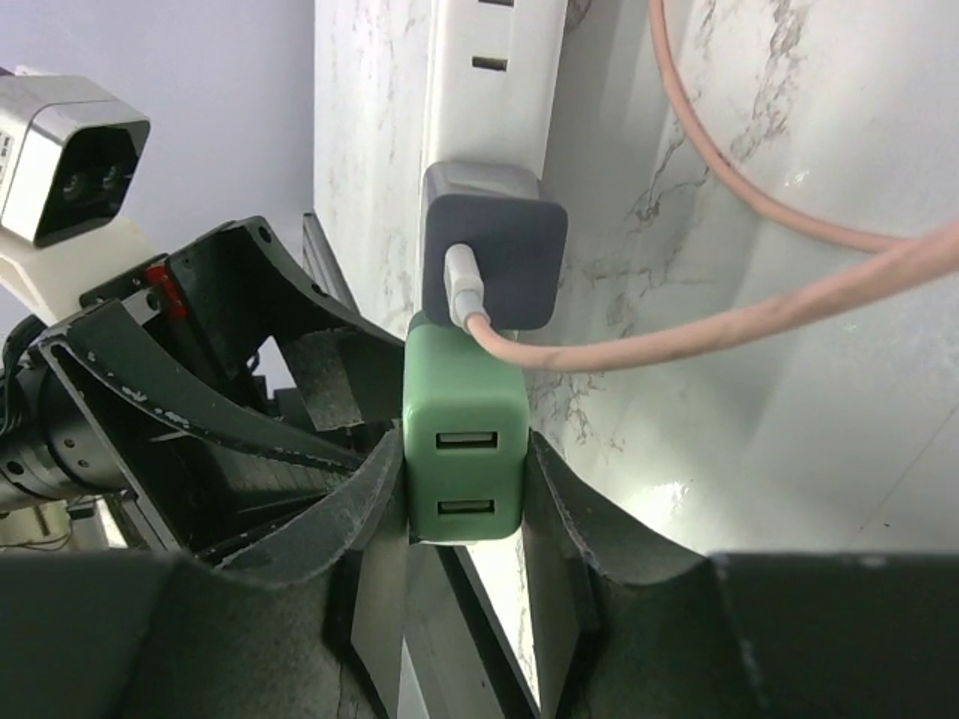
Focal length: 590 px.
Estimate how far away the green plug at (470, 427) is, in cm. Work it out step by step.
True size ≈ 2.5 cm
Endpoints: (403, 427), (528, 427)
Size in pixels = 528 - 403 = 125 px
Distance = focal length × true size / size in pixels = 590 × 2.5 / 125 = 11.8 cm
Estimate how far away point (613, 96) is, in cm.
15.8
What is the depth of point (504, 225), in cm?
11.5
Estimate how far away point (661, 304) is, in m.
0.149
